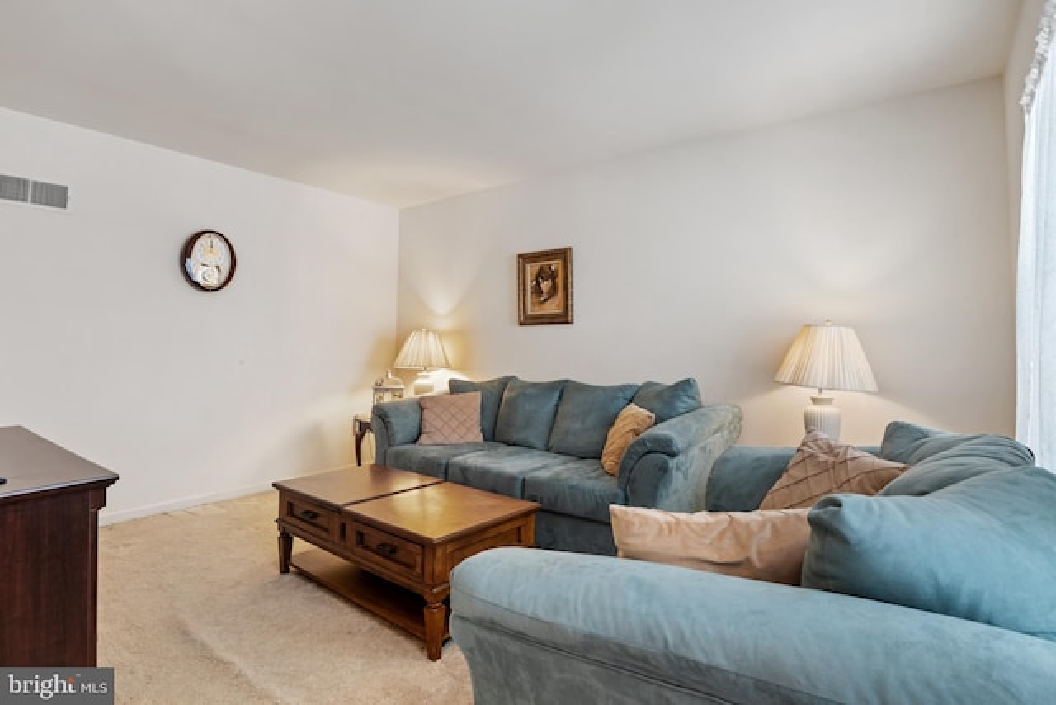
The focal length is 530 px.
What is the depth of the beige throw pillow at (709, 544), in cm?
94.4
